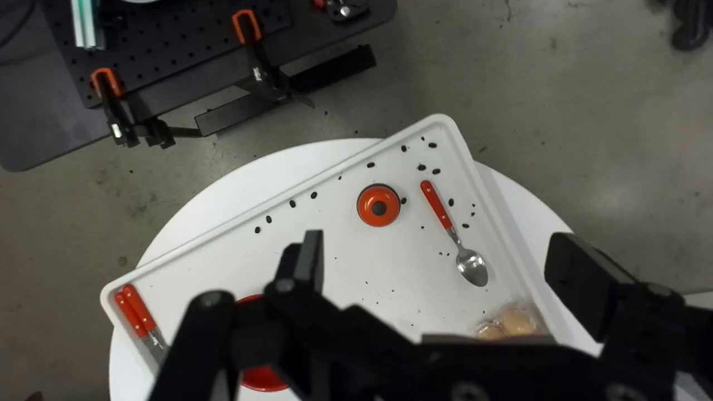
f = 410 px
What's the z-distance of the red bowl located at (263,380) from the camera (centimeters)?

67 cm.

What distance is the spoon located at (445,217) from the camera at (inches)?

26 in.

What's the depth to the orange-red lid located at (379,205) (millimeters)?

636 mm.

